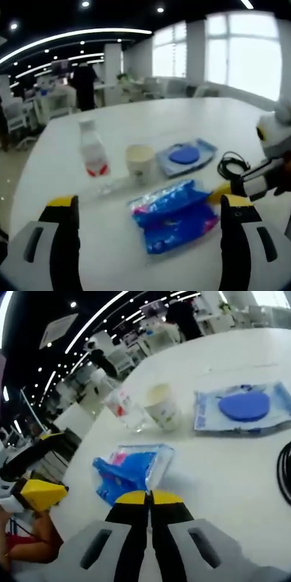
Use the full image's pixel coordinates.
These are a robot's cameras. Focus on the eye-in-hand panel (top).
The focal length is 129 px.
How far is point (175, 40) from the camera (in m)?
2.776
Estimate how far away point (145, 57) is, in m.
4.242
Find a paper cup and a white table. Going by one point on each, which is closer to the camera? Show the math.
Paper cup: pixel (140, 164), depth ≈ 26.1 cm
White table: pixel (150, 125), depth ≈ 62.0 cm
Compare the depths: 26.1 < 62.0
Closer to the camera: paper cup
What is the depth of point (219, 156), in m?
0.392
